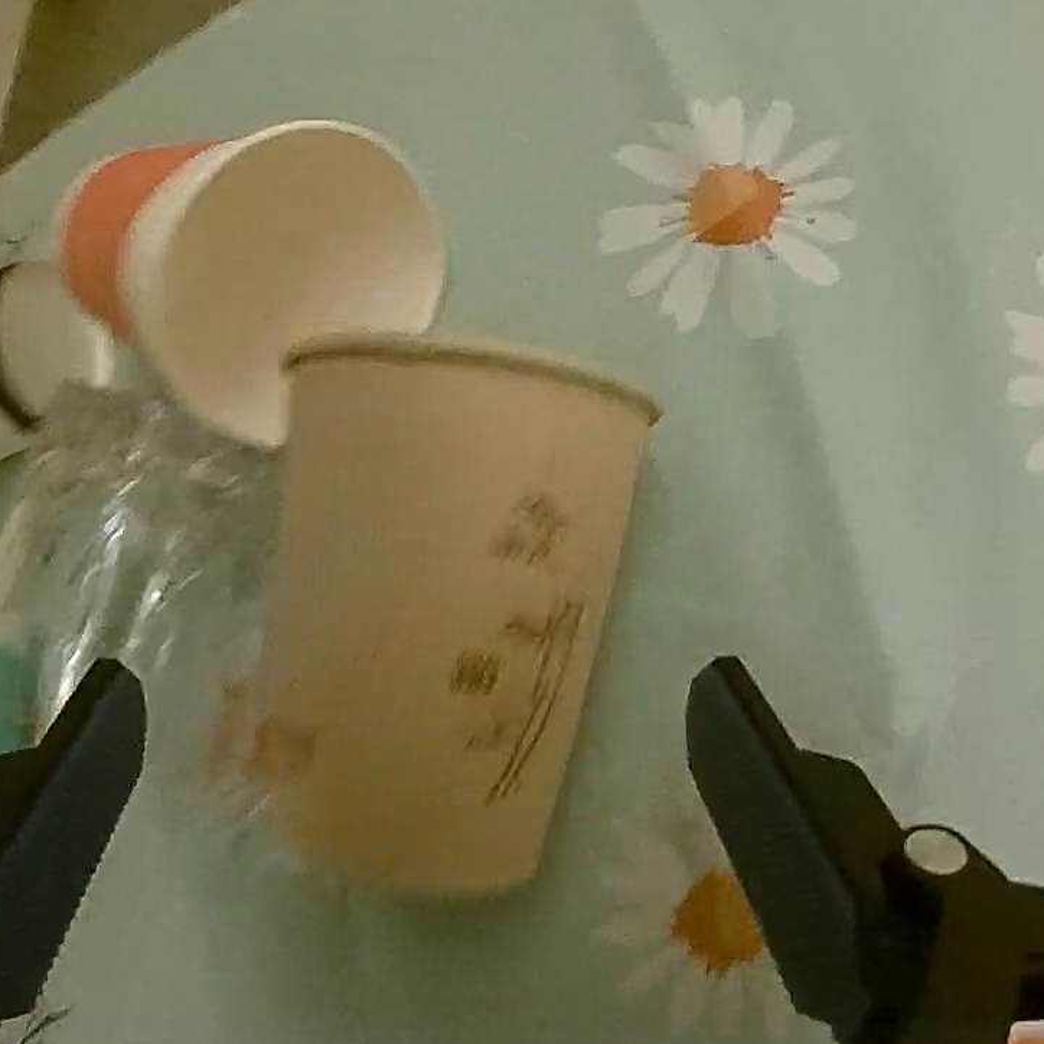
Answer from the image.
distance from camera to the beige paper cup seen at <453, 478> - 12.9 centimeters
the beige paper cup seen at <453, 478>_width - 5.4 centimeters
